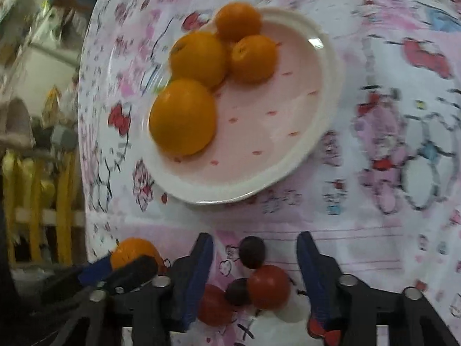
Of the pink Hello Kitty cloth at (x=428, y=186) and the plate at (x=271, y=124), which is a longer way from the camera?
The plate.
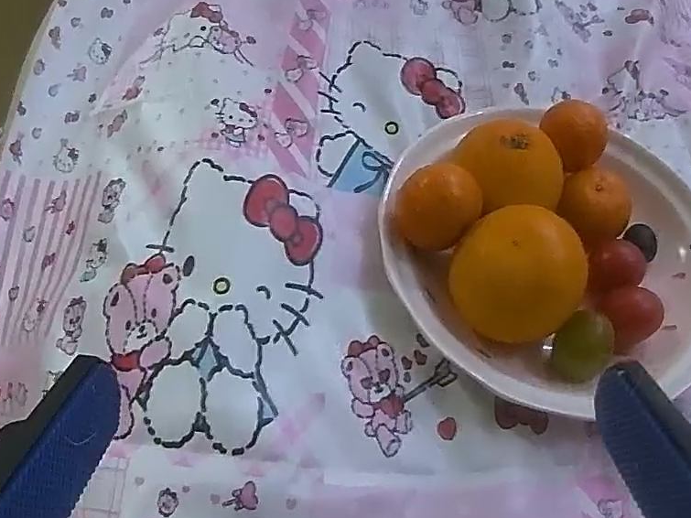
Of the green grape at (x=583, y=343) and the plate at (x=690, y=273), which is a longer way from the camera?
The plate.
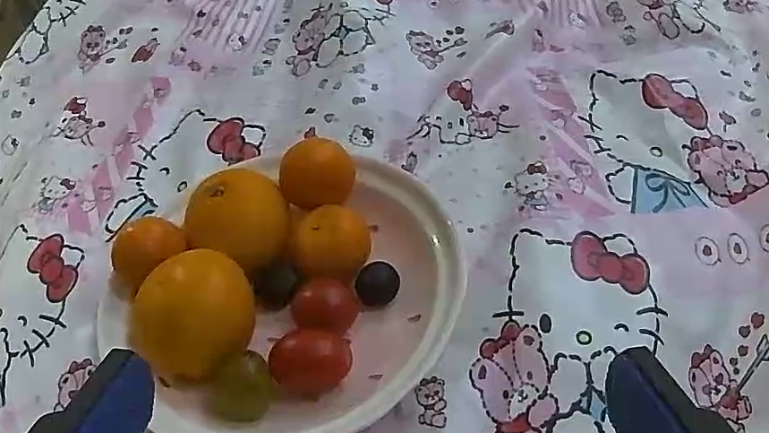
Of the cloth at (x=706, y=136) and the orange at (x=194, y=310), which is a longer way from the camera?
The cloth.
